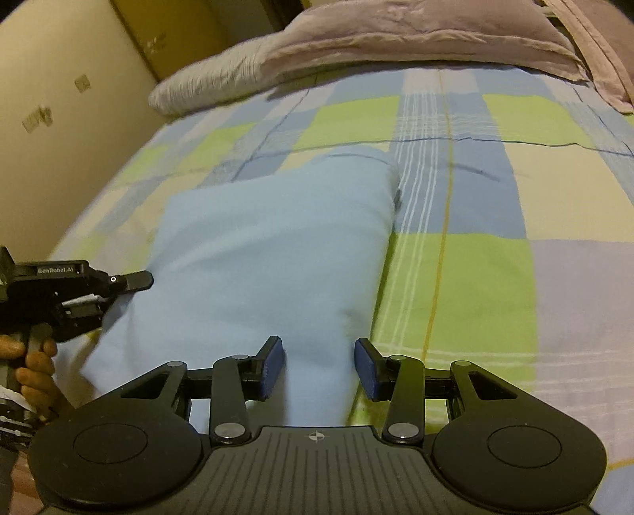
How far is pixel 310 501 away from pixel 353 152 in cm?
28.0

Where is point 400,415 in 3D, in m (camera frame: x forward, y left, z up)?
(0.063, -0.022, -0.034)

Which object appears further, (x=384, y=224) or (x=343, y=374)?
(x=384, y=224)

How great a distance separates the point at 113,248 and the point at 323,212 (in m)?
0.389

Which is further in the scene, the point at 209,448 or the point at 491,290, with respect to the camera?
the point at 491,290

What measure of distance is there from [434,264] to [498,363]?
8.7 cm

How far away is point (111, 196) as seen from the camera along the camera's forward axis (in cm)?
60.0

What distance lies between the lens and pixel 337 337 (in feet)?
0.484

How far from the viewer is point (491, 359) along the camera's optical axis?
0.147 m

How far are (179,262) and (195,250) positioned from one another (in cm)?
2.4

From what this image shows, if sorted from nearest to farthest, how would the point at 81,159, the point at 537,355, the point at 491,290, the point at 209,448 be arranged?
the point at 209,448, the point at 537,355, the point at 491,290, the point at 81,159

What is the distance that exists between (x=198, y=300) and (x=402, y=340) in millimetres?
141

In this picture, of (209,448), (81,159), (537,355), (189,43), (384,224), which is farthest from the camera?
(189,43)

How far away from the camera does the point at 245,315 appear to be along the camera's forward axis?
0.177m

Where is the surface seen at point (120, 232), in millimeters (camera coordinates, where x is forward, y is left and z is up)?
(438, 337, 76)

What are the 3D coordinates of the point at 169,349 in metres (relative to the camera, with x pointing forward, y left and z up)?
(0.183, 0.098, -0.051)

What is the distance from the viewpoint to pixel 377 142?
34.5 cm

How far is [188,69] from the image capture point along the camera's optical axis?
74.3cm

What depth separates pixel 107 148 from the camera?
3.957 feet

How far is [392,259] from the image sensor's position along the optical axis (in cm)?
21.8

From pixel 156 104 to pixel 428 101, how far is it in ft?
2.882

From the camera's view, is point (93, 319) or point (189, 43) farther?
point (189, 43)

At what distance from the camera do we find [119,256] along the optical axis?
1.246 feet
